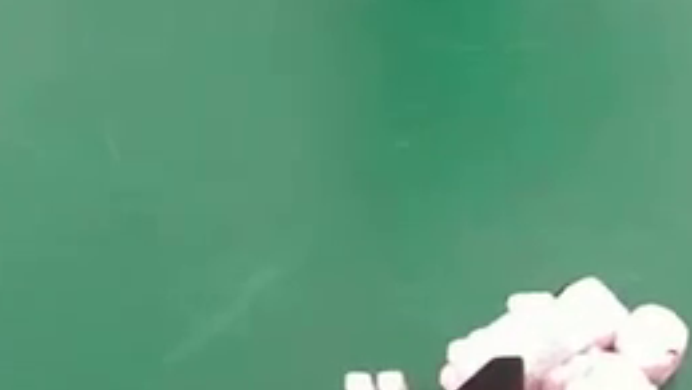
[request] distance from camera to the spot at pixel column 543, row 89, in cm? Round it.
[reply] About 20cm.
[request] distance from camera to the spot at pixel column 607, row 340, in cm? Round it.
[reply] About 14cm.
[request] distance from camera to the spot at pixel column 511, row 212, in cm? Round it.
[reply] About 17cm.
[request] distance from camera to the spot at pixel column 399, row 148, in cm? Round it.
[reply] About 19cm.
